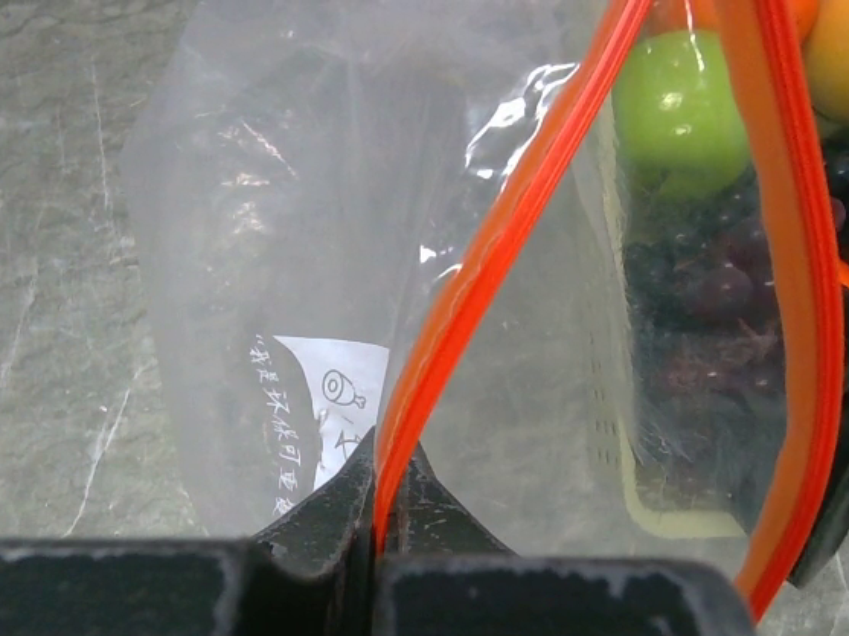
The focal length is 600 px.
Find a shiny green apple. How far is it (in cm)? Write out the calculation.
Location: (683, 141)
Edges: (653, 37), (698, 196)
Apparent size = √((698 - 653)² + (196 - 37)²) = 165 px
Real size ≈ 7.7 cm
Depth = focal length · real size / apparent size = 600 · 7.7 / 165 = 28.0 cm
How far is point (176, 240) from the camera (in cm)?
33.1
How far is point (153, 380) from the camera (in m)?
0.328
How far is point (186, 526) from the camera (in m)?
0.324
